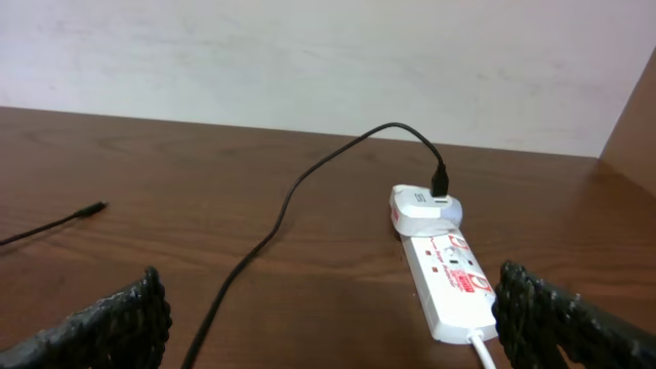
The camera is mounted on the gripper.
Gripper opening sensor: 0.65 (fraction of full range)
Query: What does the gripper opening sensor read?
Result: The gripper opening sensor reads 0.65 of its full range.
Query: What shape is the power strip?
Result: Long and rectangular
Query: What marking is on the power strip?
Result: It has red printed labels on its white surface.
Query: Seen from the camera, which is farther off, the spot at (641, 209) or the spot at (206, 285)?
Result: the spot at (641, 209)
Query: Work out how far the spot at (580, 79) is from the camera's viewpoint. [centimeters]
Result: 57.0 cm
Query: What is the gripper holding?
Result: Nothing
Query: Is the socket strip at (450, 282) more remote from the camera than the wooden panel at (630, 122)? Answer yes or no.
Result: no
